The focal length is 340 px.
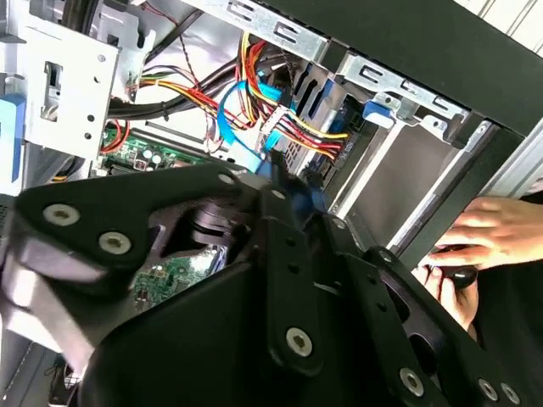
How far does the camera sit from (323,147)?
0.197 metres

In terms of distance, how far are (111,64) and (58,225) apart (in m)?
0.117

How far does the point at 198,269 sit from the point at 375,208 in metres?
0.239

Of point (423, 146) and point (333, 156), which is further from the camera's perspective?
point (423, 146)

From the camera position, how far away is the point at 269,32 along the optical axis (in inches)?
5.90

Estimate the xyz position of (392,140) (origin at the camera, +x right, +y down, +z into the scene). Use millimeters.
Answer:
(75, -38, 204)

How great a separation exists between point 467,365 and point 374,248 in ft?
0.158

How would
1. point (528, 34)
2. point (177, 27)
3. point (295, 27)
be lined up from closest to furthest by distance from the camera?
point (295, 27) < point (177, 27) < point (528, 34)

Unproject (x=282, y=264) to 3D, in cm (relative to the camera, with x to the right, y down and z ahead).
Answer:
(0.3, 1.5, 8.2)

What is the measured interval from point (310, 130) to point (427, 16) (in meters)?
0.074

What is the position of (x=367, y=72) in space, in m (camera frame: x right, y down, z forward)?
(0.048, -0.064, 0.165)

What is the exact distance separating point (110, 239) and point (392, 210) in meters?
0.239

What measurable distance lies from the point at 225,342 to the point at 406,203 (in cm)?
21.4

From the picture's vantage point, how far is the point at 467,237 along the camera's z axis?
43.6 cm

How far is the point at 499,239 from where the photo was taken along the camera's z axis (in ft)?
1.385

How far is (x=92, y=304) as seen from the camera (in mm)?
66

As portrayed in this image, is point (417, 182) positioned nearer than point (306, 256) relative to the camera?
No

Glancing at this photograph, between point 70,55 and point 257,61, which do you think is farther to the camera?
point 257,61

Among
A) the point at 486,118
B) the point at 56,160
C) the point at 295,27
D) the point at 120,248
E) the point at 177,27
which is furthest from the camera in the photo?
the point at 177,27

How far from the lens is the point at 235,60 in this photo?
0.248 metres

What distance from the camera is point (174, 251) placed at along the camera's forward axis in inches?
3.95

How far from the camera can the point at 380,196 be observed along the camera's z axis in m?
0.294

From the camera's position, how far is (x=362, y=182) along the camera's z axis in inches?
8.61
